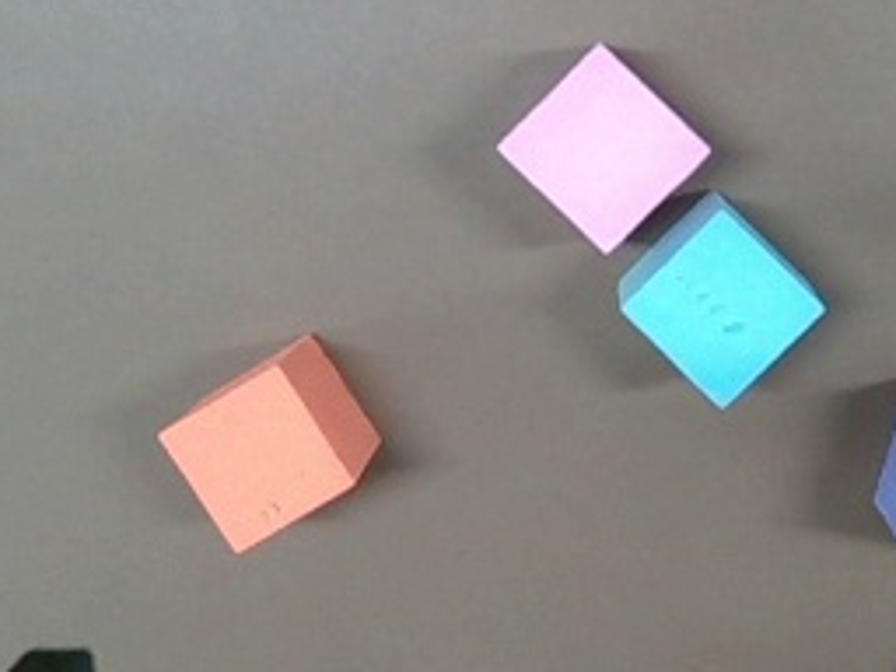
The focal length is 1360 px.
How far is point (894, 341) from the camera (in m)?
0.610
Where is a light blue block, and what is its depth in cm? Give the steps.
Location: (715, 292)
Opposite edges: (661, 243), (777, 359)
Span in pixels = sqrt((777 - 661)^2 + (359 - 243)^2) = 164 px
Real span: about 6.7 cm
Distance = focal length * real span / span in pixels = 1360 * 6.7 / 164 = 55.6 cm
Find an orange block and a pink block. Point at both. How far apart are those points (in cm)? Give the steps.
Orange block: at (278, 442), depth: about 55.7 cm
Pink block: at (607, 152), depth: about 54.0 cm
Offset across the image: about 17.9 cm
Depth offset = 55.7 - 54.0 = 1.7 cm
Straight-line distance = sqrt(offset across the image^2 + depth offset^2) = sqrt(17.9^2 + 1.7^2) = 18.0 cm
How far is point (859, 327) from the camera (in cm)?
60.9
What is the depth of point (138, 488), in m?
0.623
